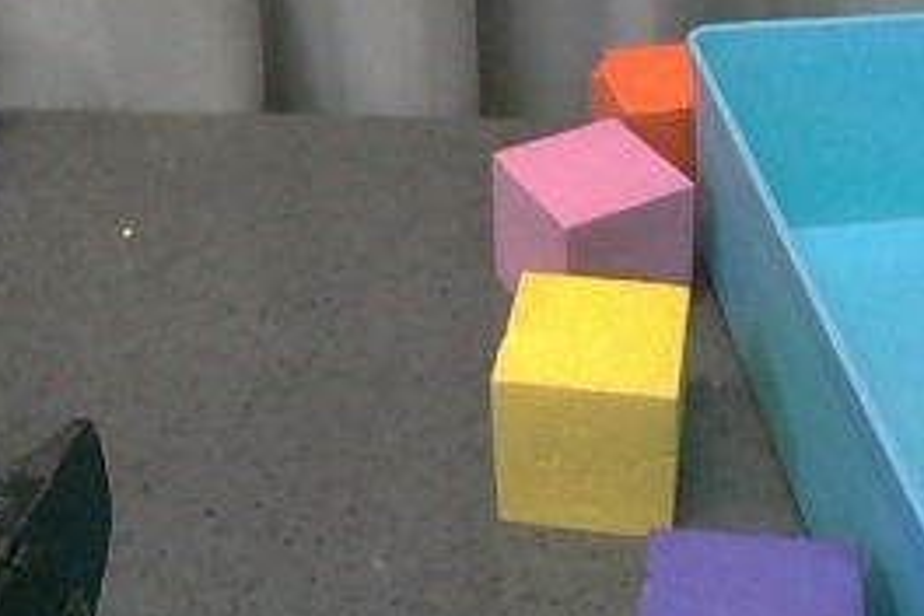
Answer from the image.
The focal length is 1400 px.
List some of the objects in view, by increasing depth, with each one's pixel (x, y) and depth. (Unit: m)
yellow cube: [586, 383], 0.436 m
pink cube: [593, 197], 0.524 m
orange cube: [649, 89], 0.604 m

